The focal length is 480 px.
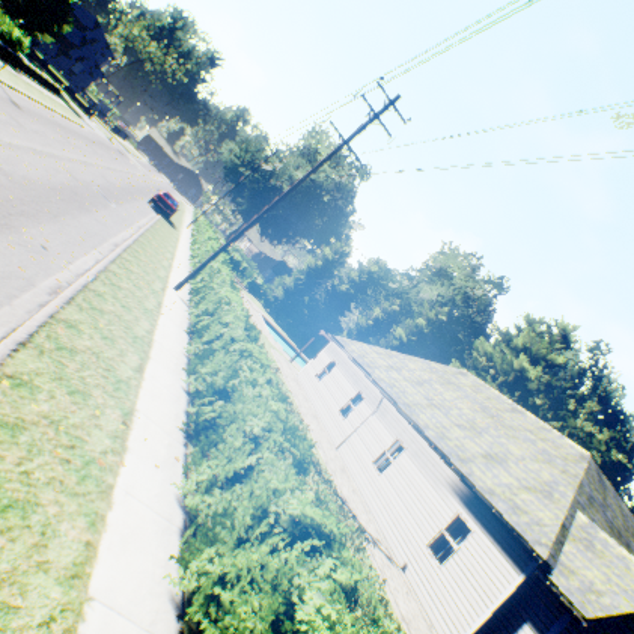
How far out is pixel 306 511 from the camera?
582 centimetres

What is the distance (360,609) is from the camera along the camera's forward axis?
1006cm

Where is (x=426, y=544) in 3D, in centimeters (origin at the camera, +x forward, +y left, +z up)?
(1539, -357, -721)

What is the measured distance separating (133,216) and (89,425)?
21.3 meters

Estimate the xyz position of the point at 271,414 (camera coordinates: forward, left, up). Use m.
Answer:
(8.01, 0.69, -1.57)

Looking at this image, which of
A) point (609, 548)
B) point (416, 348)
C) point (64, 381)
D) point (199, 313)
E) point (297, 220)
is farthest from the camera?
point (297, 220)

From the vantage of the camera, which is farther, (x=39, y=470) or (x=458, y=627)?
(x=458, y=627)

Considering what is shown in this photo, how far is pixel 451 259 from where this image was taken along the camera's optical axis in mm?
65379

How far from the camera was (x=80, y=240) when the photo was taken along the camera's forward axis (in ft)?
46.3

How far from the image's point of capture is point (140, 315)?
12837 millimetres

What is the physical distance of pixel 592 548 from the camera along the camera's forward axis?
44.1ft

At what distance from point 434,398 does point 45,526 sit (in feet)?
64.7

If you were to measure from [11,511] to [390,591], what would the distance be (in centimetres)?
1062

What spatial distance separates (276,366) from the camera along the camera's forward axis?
27042 millimetres

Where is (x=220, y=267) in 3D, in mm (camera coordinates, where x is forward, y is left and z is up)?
(23037, 4383, 2370)

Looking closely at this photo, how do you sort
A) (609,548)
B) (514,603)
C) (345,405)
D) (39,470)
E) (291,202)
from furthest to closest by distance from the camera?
(291,202)
(345,405)
(609,548)
(514,603)
(39,470)

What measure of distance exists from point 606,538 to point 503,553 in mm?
3547

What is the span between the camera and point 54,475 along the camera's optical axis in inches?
220

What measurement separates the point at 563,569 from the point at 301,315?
45113mm

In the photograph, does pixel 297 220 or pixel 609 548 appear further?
pixel 297 220

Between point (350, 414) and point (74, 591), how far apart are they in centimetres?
1969

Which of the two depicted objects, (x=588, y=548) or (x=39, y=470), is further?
(x=588, y=548)

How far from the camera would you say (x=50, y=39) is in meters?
53.2
